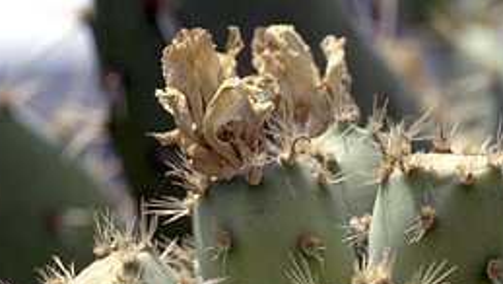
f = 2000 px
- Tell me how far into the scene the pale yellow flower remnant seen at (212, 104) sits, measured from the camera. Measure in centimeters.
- 50.3 centimeters
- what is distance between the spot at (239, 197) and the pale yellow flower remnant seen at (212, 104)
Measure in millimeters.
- 24 millimeters
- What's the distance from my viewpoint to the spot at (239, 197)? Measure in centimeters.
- 50.7 centimeters
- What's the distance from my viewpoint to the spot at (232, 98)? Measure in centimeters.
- 50.2 centimeters
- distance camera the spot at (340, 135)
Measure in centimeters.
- 55.8 centimeters
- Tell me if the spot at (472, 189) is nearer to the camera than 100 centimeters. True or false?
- true
